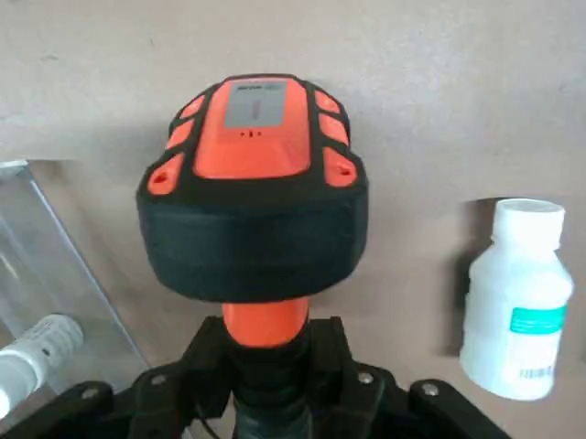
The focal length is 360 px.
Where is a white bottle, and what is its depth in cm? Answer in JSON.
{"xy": [517, 303], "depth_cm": 16.9}
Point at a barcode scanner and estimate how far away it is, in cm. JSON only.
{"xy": [266, 183], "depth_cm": 8.0}
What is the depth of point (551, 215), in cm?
16.4
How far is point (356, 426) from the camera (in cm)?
8.2
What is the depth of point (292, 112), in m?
0.105
